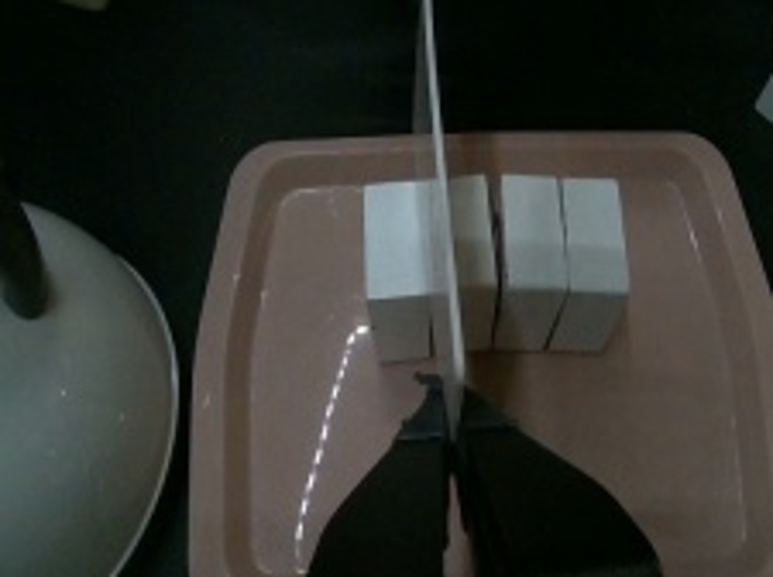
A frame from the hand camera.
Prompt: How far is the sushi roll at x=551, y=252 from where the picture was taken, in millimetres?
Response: About 177 millimetres.

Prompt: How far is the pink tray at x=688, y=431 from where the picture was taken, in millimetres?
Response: About 200 millimetres.

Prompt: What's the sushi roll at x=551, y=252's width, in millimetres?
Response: About 20 millimetres.

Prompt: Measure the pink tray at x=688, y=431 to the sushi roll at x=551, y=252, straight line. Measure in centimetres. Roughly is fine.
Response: About 8 centimetres.

